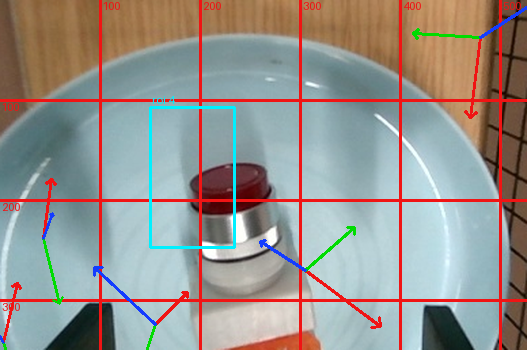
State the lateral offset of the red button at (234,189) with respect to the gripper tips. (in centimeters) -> left 1.0
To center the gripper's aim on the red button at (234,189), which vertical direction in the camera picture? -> up
